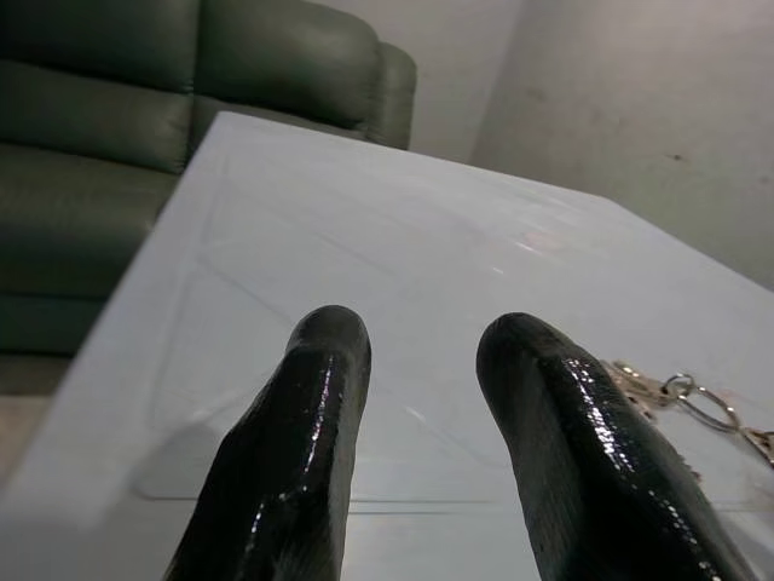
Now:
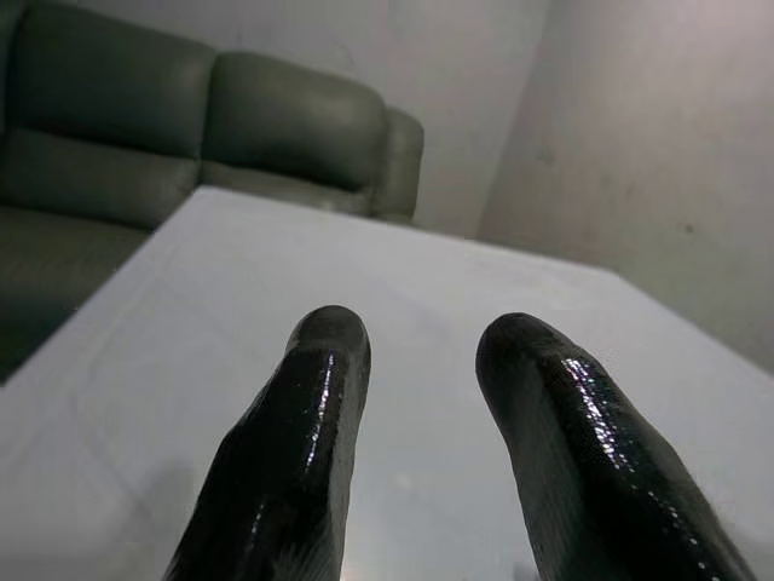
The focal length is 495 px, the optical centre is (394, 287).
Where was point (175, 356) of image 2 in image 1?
[263, 243]
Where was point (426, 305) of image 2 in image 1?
[454, 216]
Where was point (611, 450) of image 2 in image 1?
on the gripper
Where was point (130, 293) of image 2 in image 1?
[201, 196]
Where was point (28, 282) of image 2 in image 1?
[41, 215]
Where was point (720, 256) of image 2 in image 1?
[705, 183]
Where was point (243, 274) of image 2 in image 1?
[290, 185]
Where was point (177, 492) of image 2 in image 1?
hidden
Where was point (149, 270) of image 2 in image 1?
[208, 179]
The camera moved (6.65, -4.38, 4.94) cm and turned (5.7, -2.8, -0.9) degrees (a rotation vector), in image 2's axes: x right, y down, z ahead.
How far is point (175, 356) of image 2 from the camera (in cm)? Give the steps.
Match in image 1: (263, 243)
Lens distortion: small
With the camera's turn undone = (263, 243) rotated by (-5.7, 2.8, 0.9) degrees = (289, 291)
Disparity in x = 289 - 175 = 114 px
Pixels from centre = 289 - 394 = -105 px
Depth = (focal length * move right - pixels from centre * move ahead) / disparity = (495 * 6.65 - (-105) * 4.94) / 114 = (3291.75 - (-518.7)) / 114 = 3810.45 / 114 = 33.4 cm
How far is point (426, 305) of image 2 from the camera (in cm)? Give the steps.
Match in image 1: (454, 216)
Lens distortion: small
With the camera's turn undone = (454, 216) rotated by (-5.7, 2.8, 0.9) degrees = (479, 267)
Disparity in x = 479 - 426 = 53 px
Pixels from centre = 479 - 394 = 85 px
Depth = (focal length * move right - pixels from centre * move ahead) / disparity = (495 * 6.65 - 85 * 4.94) / 53 = (3291.75 - 419.9) / 53 = 2871.85 / 53 = 54.2 cm
